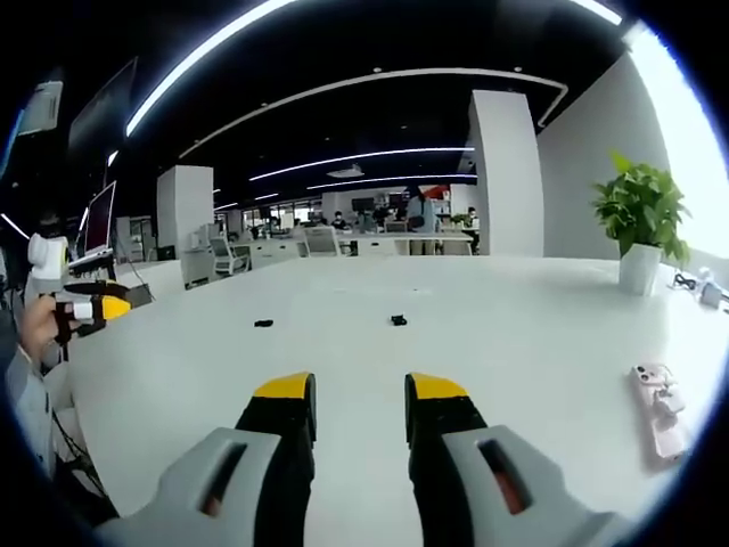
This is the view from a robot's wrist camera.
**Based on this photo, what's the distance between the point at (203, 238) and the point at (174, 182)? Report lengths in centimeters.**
121.8

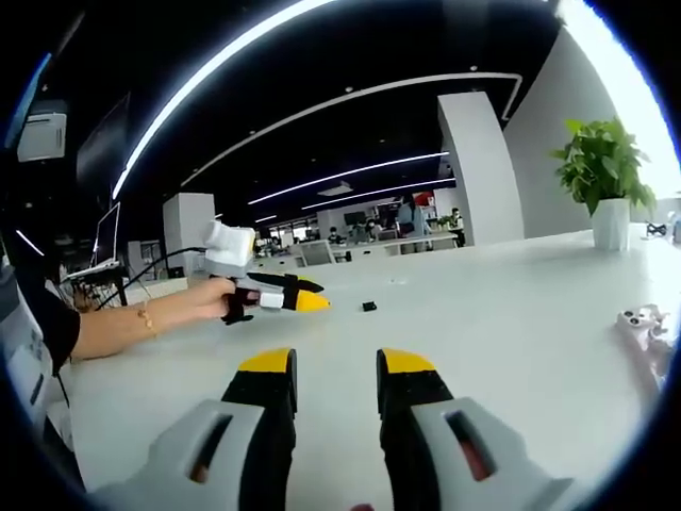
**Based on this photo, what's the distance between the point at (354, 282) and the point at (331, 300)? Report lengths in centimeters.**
16.0

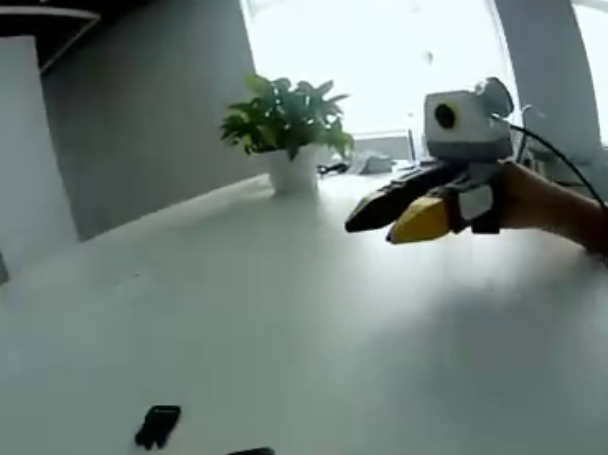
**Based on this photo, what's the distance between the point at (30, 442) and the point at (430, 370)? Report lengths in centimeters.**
25.9

